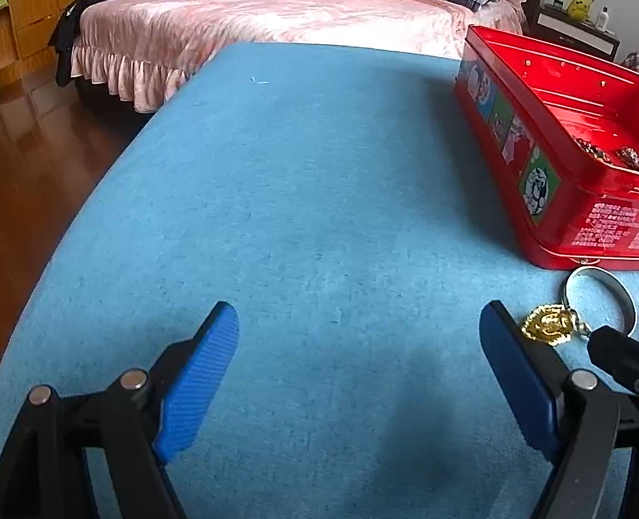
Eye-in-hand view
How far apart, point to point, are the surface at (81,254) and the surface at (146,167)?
~74 millimeters.
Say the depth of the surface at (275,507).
~100 millimeters.
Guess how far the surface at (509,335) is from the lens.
~89 millimeters.
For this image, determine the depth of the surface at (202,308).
~149 millimeters.
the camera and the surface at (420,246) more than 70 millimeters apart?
Yep.
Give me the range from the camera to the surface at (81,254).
~165 millimeters.
